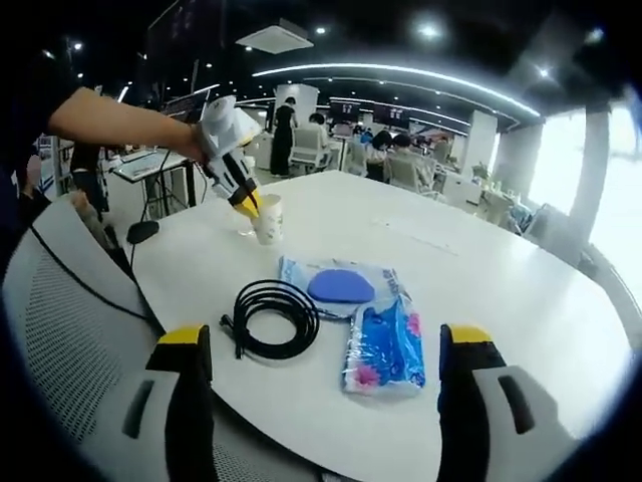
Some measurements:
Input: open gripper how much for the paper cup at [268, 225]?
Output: 54 mm
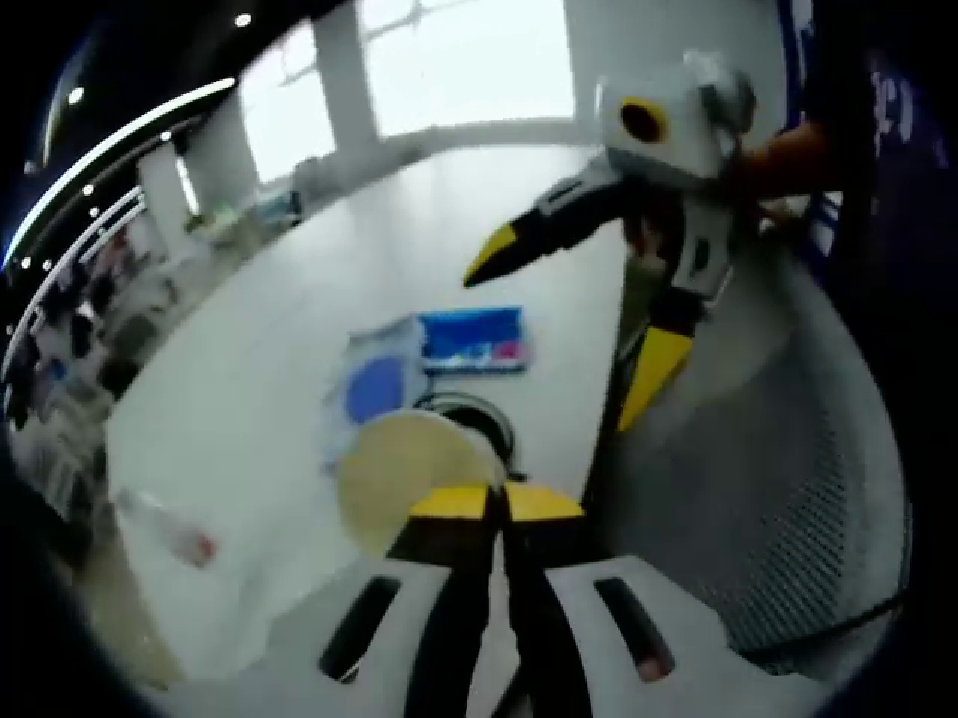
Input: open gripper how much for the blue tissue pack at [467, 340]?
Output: 75 mm
